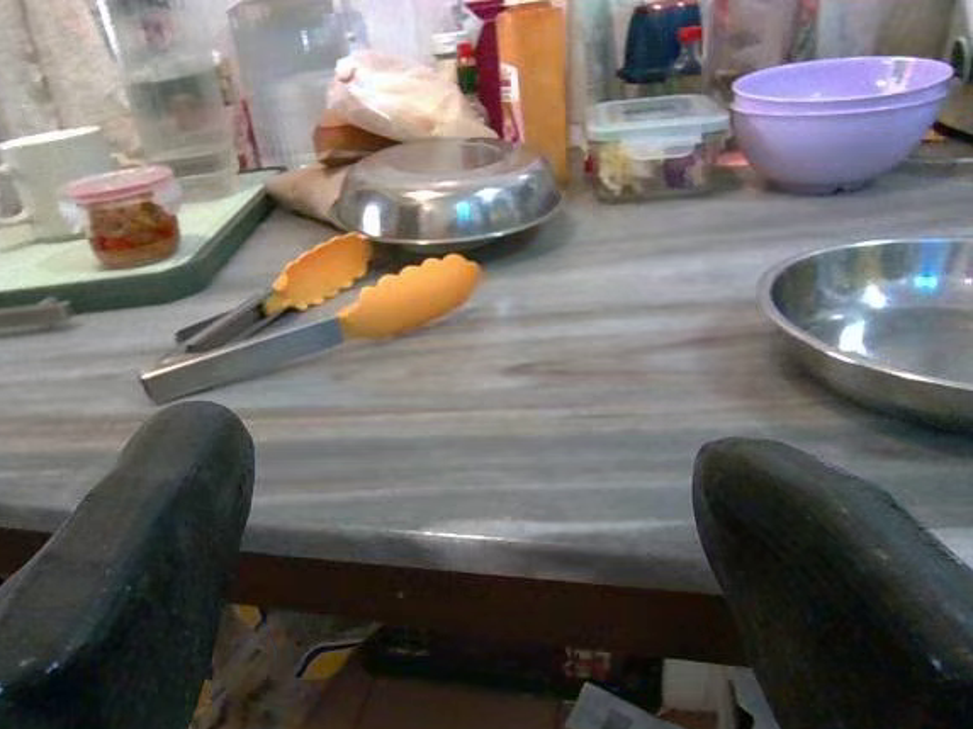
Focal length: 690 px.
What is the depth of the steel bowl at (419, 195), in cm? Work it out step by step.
Real span ~ 15.7 cm
Opposite edges: (340, 195), (559, 195)
Apparent span = 559 - 340 = 219 px
Depth = focal length * real span / apparent span = 690 * 15.7 / 219 = 49.5 cm
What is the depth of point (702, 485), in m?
0.100
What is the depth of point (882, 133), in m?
0.466
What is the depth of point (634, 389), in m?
0.306
